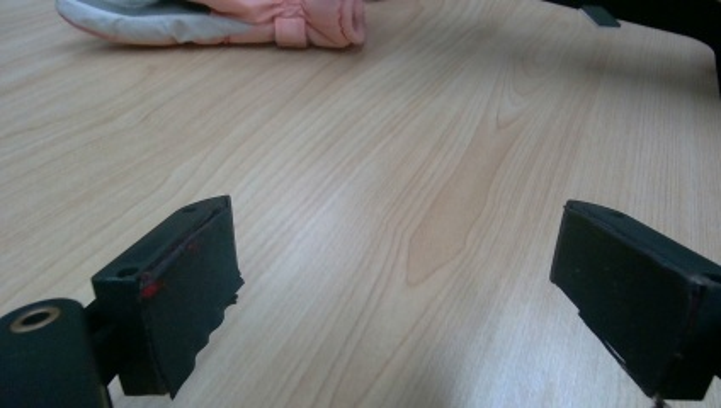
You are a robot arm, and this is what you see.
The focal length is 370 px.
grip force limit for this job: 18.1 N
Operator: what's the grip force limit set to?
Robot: 18.1 N
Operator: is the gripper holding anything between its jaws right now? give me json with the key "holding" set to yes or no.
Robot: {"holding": "no"}
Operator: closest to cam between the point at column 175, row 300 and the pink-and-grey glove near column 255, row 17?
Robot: the point at column 175, row 300
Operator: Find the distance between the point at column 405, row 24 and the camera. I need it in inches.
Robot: approximately 12.6 inches
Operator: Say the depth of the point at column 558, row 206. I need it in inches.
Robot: approximately 7.4 inches
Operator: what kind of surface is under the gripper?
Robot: a light wood-grain tabletop
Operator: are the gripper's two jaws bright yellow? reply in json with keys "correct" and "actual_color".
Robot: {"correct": false, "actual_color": "black"}
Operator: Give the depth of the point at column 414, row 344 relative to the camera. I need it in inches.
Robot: approximately 5.3 inches
